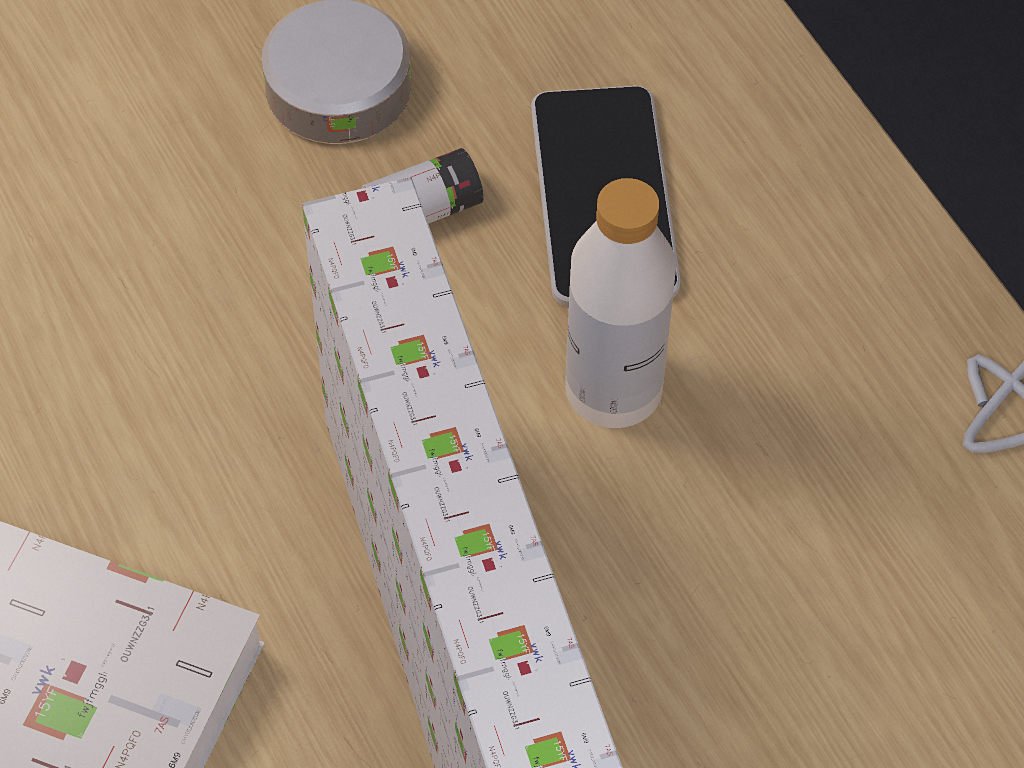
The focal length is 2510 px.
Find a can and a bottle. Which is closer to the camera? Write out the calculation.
Can: at (337, 71), depth ~ 142.4 cm
Bottle: at (620, 309), depth ~ 124.4 cm
Comparison: 124.4 < 142.4
Closer to the camera: bottle
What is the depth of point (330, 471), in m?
1.326
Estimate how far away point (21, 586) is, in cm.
125.3
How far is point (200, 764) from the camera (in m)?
1.237
